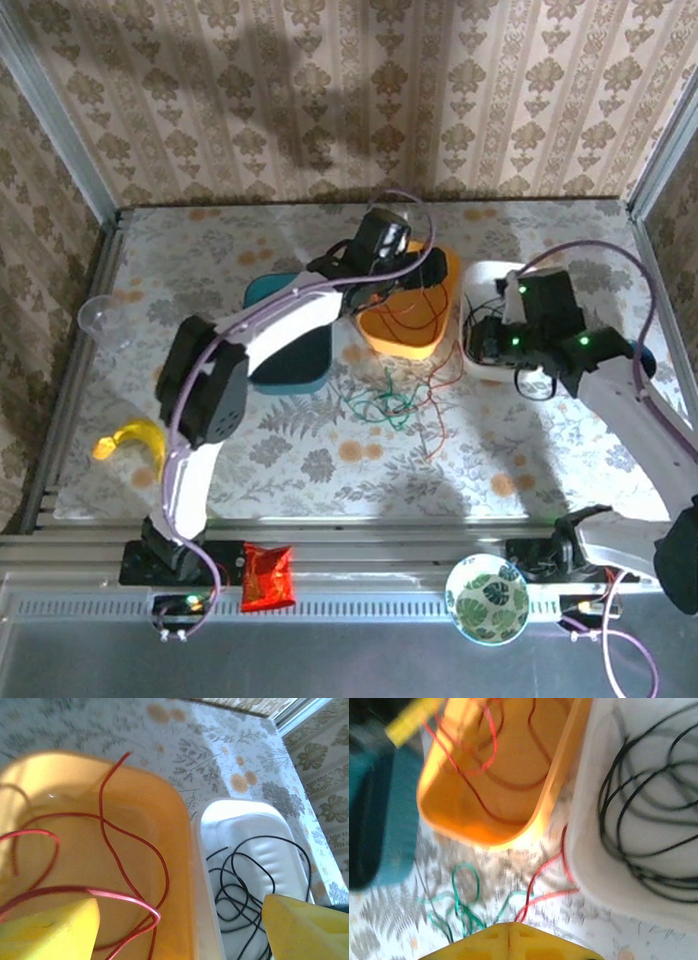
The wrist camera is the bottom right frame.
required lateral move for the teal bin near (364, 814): Left.
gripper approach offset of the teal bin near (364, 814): 0.340m.
